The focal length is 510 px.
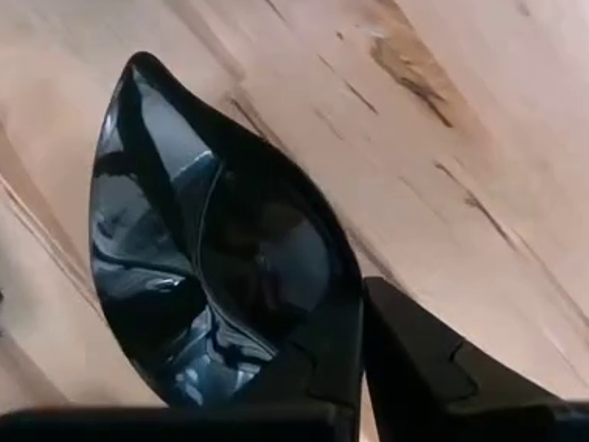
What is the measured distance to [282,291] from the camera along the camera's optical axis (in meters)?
0.127

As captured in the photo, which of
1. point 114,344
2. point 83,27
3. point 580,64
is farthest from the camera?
point 114,344

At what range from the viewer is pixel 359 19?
0.434ft

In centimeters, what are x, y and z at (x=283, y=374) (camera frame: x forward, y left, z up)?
(6.5, 0.1, -1.9)

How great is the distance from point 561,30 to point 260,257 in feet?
0.315

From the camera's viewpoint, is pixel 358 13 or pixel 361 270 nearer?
pixel 358 13

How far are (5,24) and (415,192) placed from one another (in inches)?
5.24

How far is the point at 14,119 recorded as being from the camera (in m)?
0.162

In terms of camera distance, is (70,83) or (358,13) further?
(70,83)

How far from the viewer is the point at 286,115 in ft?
0.472

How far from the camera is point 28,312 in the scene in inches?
7.24

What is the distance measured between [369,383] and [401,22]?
0.092m

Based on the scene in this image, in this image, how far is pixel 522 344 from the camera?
15.0cm

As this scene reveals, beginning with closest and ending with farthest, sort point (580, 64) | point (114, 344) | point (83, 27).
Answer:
point (580, 64) → point (83, 27) → point (114, 344)

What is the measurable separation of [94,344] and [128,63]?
0.326 feet

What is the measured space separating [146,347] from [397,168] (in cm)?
8.7

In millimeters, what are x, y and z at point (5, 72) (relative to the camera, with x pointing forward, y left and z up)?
(158, 90, 46)

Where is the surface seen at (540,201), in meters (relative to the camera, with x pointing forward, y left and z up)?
(0.137, -0.068, 0.005)

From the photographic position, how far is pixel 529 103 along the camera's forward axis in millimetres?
130

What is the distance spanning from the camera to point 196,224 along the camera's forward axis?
0.133 meters

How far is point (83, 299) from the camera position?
178mm

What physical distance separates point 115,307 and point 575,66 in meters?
0.142
